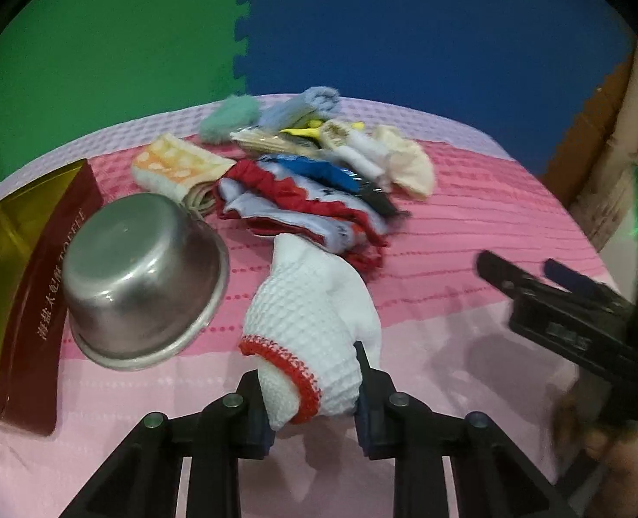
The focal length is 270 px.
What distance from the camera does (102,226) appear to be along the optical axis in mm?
122

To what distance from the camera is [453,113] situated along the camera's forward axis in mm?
495

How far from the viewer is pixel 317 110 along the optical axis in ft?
0.789

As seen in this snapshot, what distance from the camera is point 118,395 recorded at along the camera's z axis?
100 mm

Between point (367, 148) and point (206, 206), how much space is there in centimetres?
13.2

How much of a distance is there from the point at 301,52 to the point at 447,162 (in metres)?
0.306

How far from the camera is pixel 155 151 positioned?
209 mm

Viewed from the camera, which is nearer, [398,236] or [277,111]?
[398,236]

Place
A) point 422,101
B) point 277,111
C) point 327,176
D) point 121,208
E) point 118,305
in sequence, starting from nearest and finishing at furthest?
1. point 118,305
2. point 121,208
3. point 327,176
4. point 277,111
5. point 422,101

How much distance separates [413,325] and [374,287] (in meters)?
0.035

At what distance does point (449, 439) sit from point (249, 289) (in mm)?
132

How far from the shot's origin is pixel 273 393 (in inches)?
3.14

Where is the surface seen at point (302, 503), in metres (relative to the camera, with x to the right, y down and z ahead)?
(-0.007, 0.108, 0.082)

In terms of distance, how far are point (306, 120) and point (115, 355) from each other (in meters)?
0.259

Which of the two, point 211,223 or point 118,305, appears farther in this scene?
point 211,223

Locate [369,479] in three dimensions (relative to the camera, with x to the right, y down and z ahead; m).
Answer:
(0.024, 0.102, 0.093)

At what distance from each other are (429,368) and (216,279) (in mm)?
135

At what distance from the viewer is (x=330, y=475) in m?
0.093

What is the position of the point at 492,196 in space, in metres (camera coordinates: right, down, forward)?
(0.222, -0.085, 0.288)

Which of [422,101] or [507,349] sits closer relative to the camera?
[507,349]

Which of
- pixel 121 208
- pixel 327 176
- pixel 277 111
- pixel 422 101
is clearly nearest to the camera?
pixel 121 208

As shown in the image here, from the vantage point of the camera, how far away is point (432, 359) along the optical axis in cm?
14.0

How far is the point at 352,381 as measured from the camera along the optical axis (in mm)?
85
